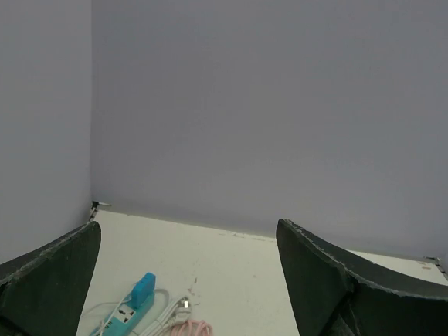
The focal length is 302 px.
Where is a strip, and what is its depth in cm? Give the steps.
Position in the image: (116, 327)
Edges: (115, 307), (137, 325)
Size in pixels = √((137 - 115)² + (325 - 307)²) = 28 px
Physical size ≈ 5.8 cm
Depth = focal length · physical size / size in pixels = 302 · 5.8 / 28 = 62.6 cm
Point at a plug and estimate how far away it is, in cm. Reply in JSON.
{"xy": [141, 288], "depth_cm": 60.7}
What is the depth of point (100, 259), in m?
0.756
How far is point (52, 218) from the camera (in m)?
0.666
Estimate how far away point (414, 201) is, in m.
0.898
